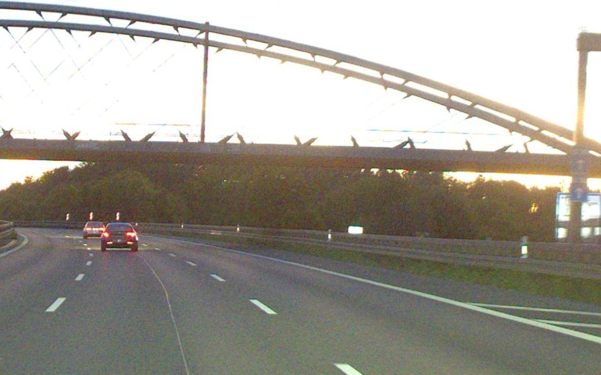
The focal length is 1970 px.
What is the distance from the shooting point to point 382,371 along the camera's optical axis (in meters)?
20.0

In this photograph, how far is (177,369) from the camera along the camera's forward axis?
787 inches

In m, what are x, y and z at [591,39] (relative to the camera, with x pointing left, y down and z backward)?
(-9.48, -4.78, -64.88)

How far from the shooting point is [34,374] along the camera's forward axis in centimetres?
1912

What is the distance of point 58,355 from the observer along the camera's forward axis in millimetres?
22059

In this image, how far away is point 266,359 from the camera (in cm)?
2146

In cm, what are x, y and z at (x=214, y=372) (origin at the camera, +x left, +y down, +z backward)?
(86, 183, -1951)

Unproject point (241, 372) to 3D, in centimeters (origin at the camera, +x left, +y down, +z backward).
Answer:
(59, 183, -1957)

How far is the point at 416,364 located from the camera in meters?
20.8

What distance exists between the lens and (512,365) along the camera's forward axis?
2083 centimetres

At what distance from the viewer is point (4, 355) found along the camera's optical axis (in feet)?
72.0

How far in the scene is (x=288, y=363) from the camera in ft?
69.0
